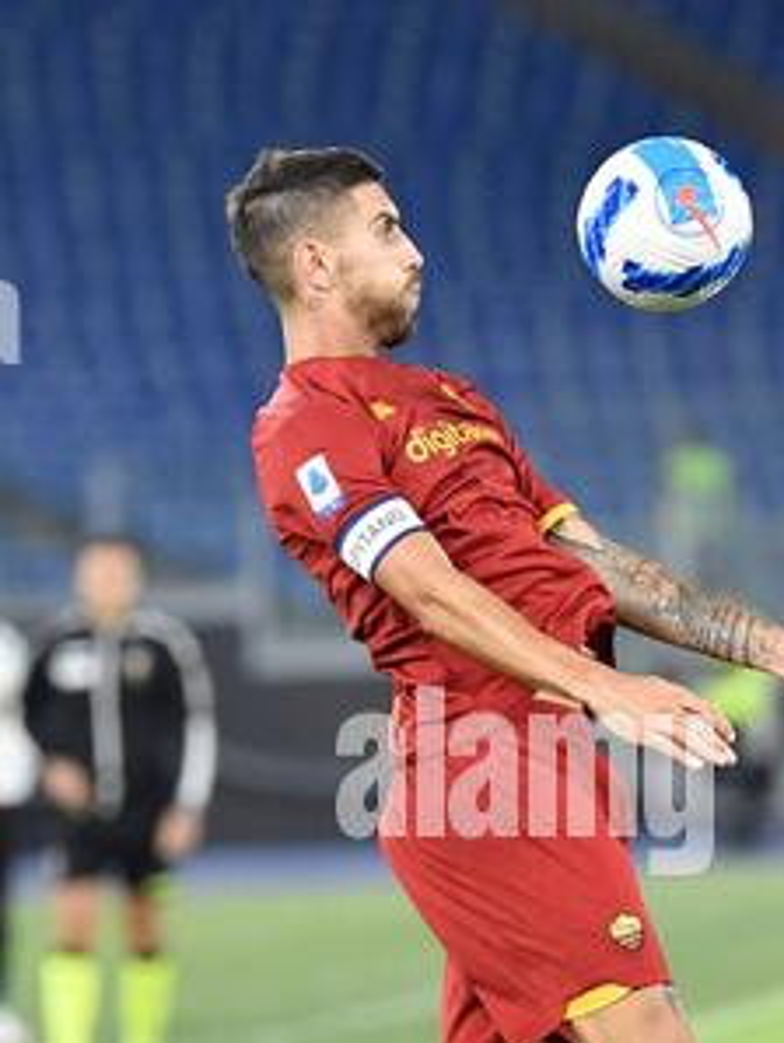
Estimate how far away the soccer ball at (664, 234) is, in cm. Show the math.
Edge pixels: (575, 223), (754, 223)
Real span ≈ 30.3 cm
Apparent span = 754 - 575 = 179 px
Focal length ≈ 7820 px
Depth = focal length * real span / apparent span = 7820 * 30.3 / 179 = 1323.7 cm
